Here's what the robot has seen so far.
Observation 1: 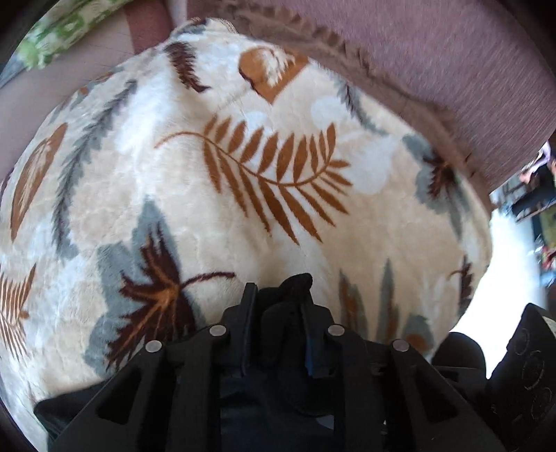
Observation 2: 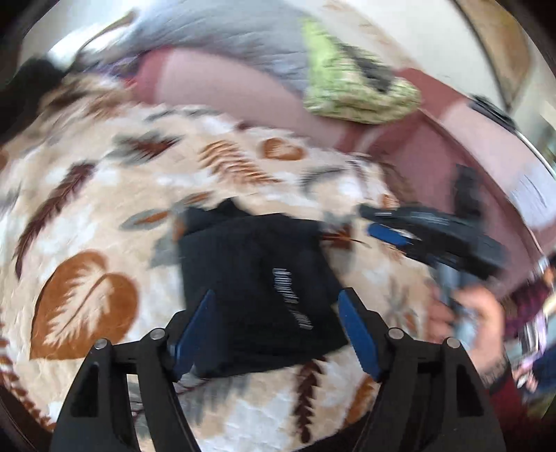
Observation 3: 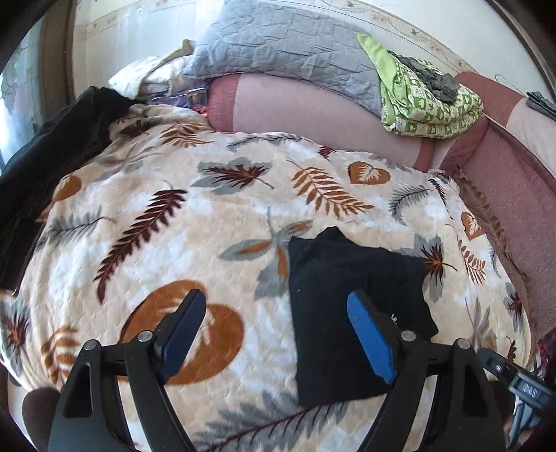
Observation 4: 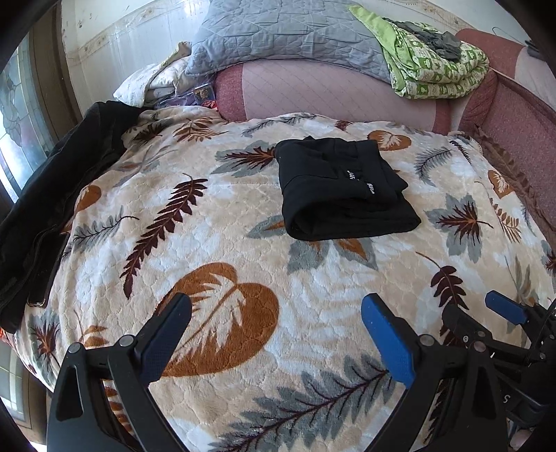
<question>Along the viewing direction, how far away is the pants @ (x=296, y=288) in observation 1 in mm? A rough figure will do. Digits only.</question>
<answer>114</answer>
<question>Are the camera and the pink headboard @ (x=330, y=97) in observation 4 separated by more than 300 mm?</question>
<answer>yes</answer>
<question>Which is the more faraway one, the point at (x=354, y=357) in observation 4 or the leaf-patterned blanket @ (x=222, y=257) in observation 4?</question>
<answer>leaf-patterned blanket @ (x=222, y=257) in observation 4</answer>
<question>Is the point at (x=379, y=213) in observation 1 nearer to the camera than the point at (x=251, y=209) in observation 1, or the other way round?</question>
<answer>point at (x=251, y=209) in observation 1</answer>
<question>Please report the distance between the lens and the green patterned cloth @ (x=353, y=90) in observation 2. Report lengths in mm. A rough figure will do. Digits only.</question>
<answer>472</answer>
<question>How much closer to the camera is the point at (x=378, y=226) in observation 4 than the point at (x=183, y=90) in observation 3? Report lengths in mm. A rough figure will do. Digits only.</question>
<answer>247</answer>
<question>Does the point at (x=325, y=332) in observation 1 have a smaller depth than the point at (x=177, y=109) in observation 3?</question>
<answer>yes</answer>
